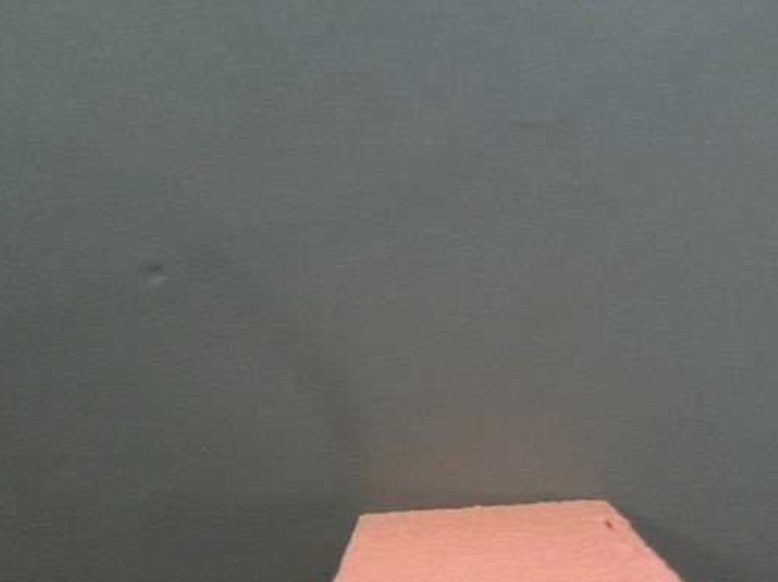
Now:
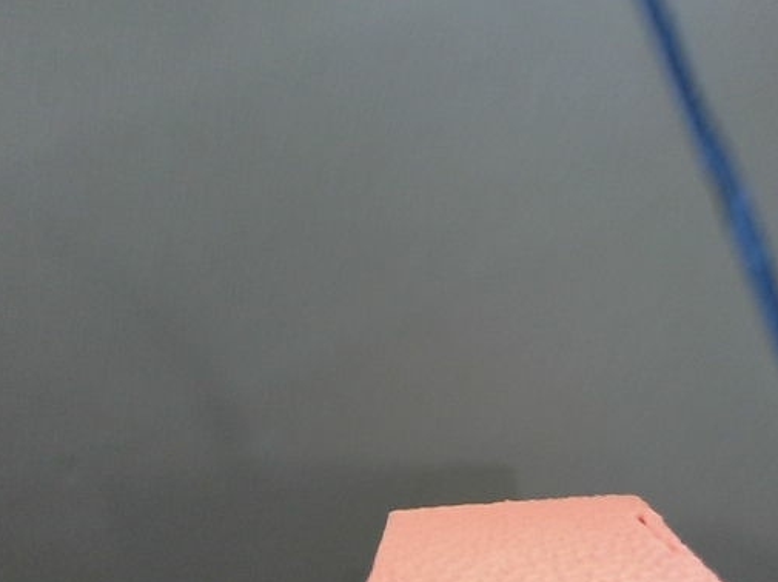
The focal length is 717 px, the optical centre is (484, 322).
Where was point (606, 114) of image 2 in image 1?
out of view
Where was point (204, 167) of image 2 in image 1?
out of view
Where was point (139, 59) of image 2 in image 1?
out of view
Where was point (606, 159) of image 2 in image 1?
out of view
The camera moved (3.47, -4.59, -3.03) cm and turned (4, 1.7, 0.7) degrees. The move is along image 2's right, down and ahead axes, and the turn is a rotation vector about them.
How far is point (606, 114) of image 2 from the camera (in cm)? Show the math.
Match in image 1: out of view, so can't triangulate
Depth by eye ≈ 21.7 cm
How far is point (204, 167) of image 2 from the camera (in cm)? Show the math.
Match in image 1: out of view, so can't triangulate
Depth by eye ≈ 20.3 cm
